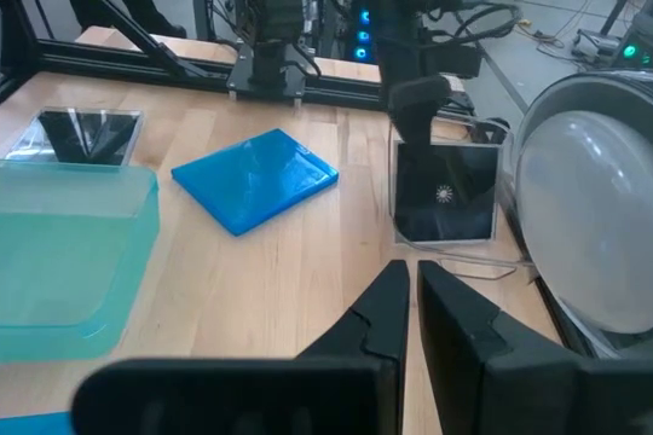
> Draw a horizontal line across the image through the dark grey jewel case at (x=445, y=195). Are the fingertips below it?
Yes.
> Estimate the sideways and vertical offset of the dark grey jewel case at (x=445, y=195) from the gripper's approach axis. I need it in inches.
The gripper should go 2.8 inches to the right and 3.4 inches down.
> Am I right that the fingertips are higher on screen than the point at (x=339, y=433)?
Yes.
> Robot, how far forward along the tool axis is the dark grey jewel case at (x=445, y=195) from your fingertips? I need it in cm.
That'd be 35.6 centimeters.
